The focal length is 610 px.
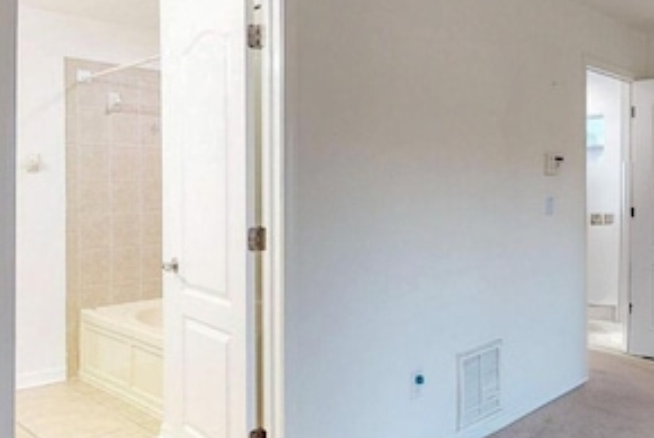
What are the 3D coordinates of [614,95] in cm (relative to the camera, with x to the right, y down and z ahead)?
(276, -118, 535)

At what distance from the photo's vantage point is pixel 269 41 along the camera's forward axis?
2.31 meters

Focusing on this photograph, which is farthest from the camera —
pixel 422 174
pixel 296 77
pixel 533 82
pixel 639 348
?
pixel 639 348

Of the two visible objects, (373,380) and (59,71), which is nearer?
(373,380)

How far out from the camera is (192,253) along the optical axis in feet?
9.33

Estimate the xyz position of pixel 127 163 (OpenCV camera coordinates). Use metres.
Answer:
(-1.38, -0.43, 5.01)

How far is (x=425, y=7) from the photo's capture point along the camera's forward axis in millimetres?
2717

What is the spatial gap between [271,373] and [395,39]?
1.43m

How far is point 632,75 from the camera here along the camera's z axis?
4.04 meters

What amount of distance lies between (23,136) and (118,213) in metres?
0.77

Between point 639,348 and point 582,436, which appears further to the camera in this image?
point 639,348

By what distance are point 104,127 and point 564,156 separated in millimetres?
3307

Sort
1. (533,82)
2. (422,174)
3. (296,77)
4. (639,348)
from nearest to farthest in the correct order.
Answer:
(296,77) < (422,174) < (533,82) < (639,348)

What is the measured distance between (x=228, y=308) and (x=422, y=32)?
1.43 meters

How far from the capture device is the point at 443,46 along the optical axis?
2.80 metres

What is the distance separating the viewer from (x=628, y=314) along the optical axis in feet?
14.1

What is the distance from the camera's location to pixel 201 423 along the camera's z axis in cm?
282

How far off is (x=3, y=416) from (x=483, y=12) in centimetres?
250

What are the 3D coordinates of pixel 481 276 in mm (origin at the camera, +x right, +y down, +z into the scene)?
(800, 292, 3029)

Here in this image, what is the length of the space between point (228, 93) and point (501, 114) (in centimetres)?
140

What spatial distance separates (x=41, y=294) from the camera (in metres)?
4.78

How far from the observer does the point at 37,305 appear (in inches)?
187

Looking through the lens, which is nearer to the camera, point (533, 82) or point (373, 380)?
point (373, 380)
